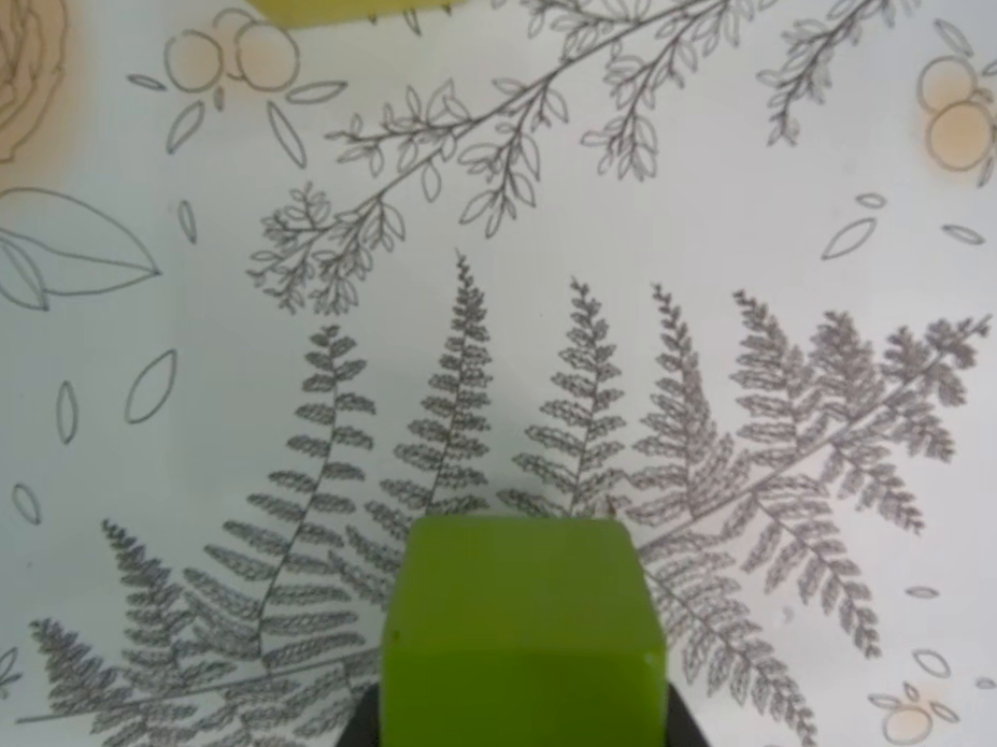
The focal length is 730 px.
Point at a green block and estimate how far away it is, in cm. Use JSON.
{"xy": [522, 636], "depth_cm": 7.5}
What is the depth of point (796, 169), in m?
0.111
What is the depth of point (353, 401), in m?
0.113
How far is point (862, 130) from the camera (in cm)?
11.0
